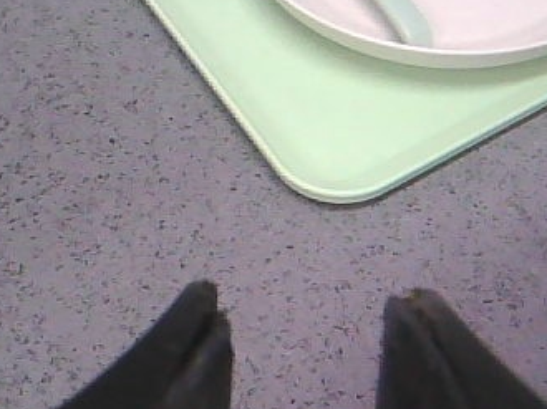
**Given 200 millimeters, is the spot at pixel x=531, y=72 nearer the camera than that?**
No

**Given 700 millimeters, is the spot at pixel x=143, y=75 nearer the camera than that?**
Yes

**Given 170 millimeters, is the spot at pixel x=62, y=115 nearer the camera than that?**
No

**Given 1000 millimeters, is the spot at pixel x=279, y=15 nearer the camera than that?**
Yes

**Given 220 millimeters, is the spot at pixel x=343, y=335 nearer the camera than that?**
No

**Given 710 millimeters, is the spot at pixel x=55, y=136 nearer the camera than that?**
Yes

